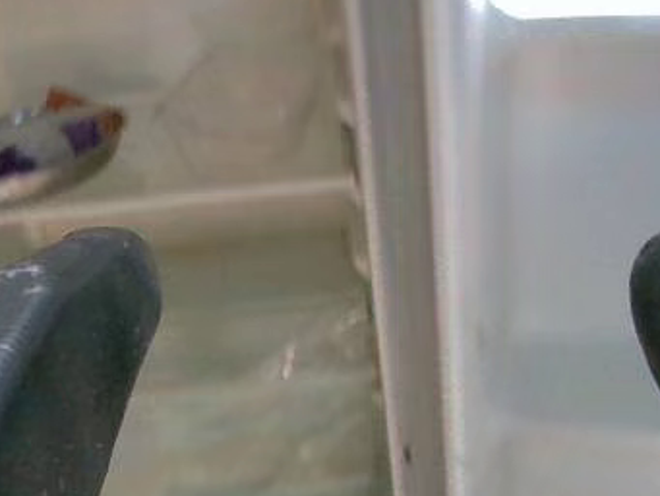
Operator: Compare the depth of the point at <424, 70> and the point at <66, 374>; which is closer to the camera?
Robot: Closer: the point at <66, 374>
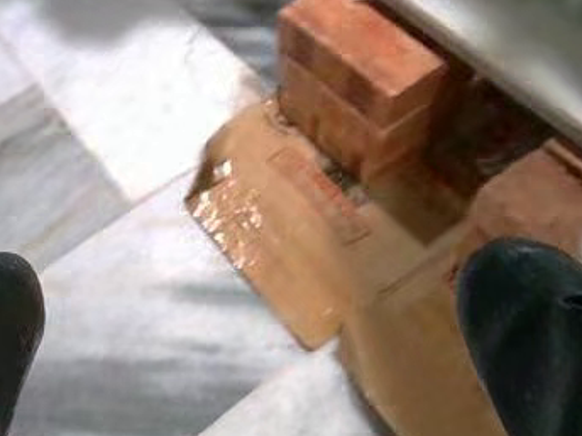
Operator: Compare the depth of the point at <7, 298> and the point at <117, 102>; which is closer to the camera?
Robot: Closer: the point at <7, 298>
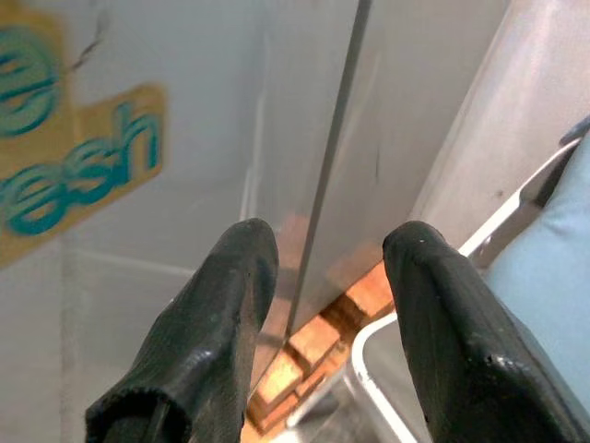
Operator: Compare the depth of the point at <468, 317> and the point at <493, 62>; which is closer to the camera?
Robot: Closer: the point at <468, 317>
